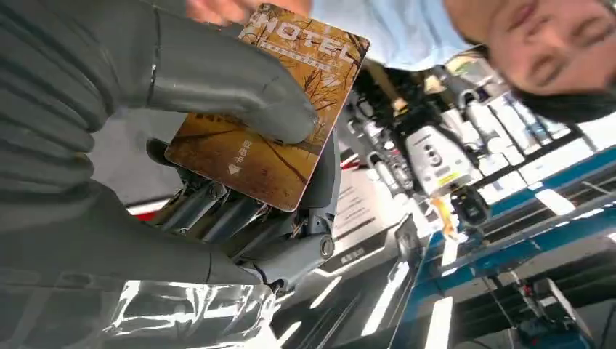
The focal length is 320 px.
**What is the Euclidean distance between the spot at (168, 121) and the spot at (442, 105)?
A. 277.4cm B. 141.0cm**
B.

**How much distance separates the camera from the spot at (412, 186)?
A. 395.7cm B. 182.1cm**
B.

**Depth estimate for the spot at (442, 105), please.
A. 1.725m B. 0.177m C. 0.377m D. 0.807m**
A.

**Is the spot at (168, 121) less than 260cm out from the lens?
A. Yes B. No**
A.

